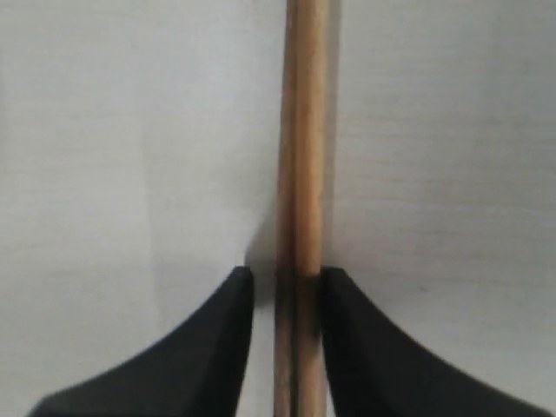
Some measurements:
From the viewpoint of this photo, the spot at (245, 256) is 12.7 centimeters away.
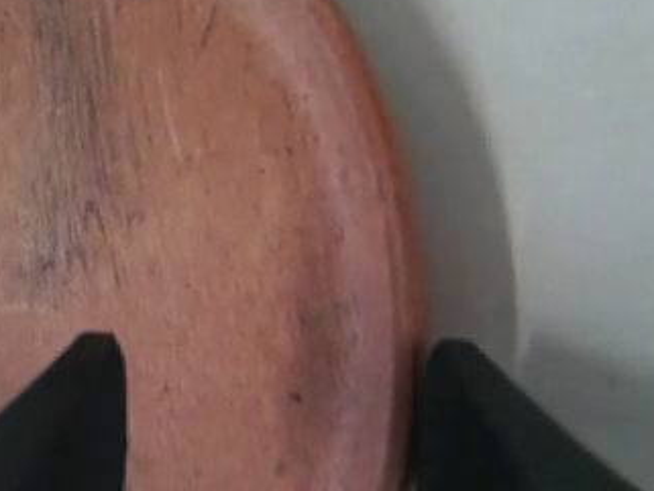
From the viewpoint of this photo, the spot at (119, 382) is 10.9 centimeters away.
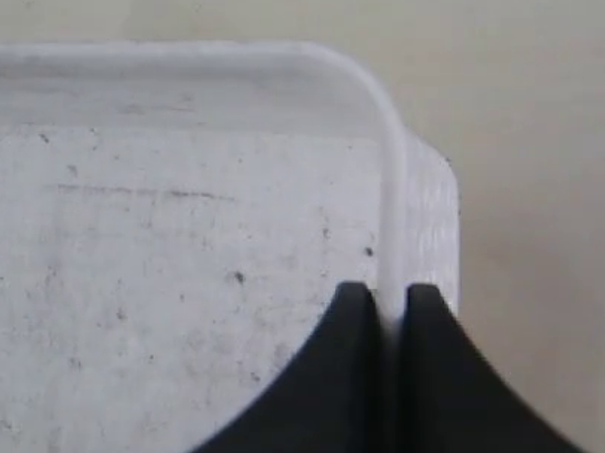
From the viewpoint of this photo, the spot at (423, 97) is 28.2 centimeters away.
